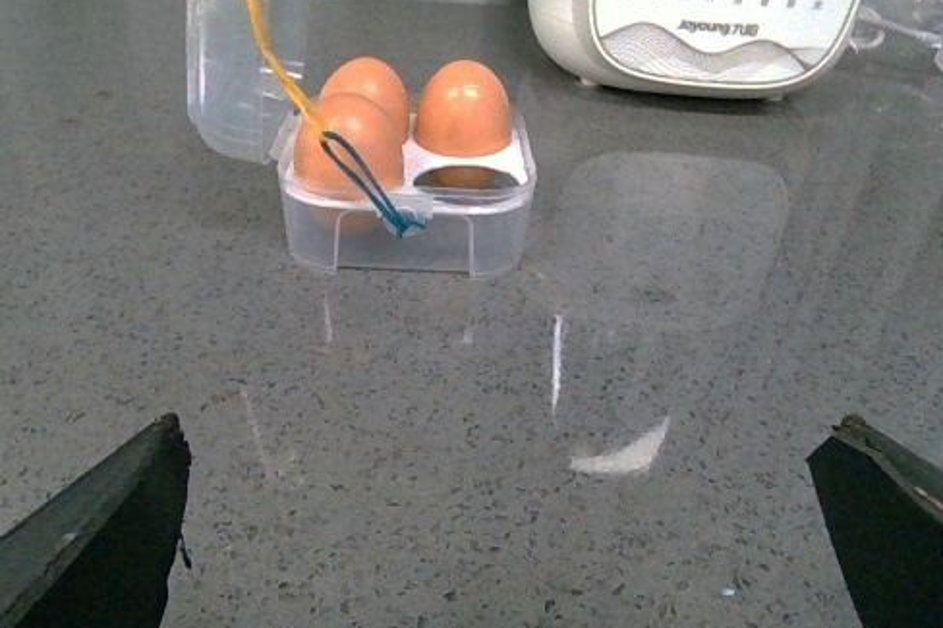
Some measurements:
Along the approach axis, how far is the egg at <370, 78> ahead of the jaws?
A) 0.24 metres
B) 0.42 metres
A
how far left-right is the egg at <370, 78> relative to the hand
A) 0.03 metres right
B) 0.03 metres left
B
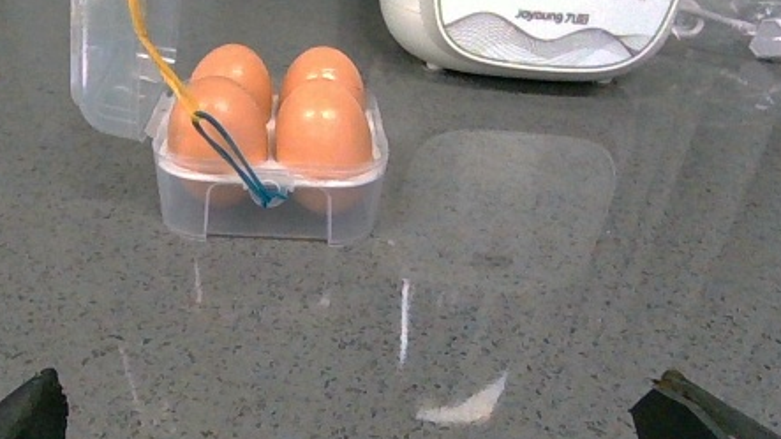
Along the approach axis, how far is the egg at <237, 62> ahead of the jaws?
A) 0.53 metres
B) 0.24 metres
B
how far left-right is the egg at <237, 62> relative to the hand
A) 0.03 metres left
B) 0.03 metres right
A
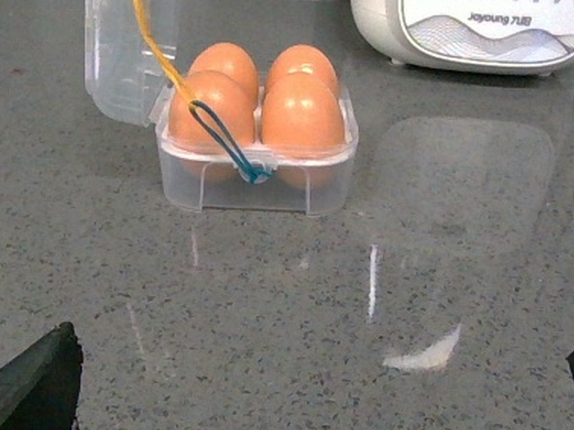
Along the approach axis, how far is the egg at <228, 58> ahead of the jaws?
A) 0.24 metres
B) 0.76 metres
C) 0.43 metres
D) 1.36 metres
A
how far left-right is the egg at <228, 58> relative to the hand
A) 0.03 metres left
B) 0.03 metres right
A
